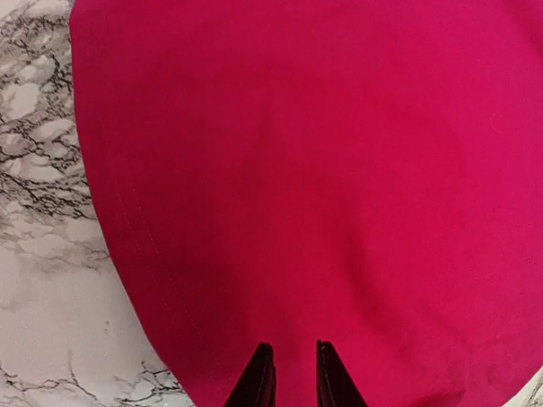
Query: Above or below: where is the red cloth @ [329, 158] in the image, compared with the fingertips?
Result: The red cloth @ [329, 158] appears above the fingertips in the image.
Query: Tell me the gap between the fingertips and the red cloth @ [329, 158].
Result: Distance from the claw tips to the red cloth is estimated at 9.0 centimetres.
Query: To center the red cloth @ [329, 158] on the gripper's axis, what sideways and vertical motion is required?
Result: The sideways and vertical offset from the gripper's axis to the red cloth @ [329, 158] is 1.6 centimetres to the right and 4.4 centimetres up.
